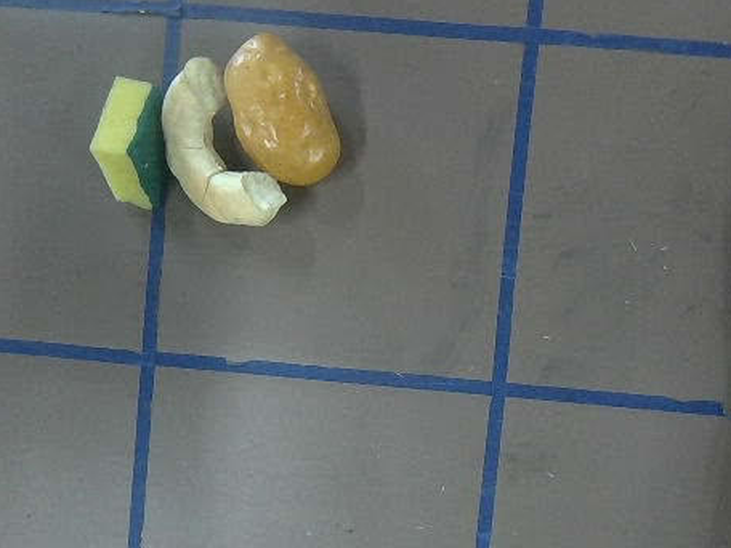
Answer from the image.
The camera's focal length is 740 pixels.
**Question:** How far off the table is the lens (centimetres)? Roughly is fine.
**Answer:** Roughly 51 centimetres

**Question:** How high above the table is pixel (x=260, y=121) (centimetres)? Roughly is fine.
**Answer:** Roughly 5 centimetres

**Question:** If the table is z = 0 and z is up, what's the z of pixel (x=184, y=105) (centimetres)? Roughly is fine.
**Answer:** Roughly 3 centimetres

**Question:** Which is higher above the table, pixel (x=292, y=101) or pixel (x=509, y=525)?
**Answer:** Pixel (x=292, y=101)

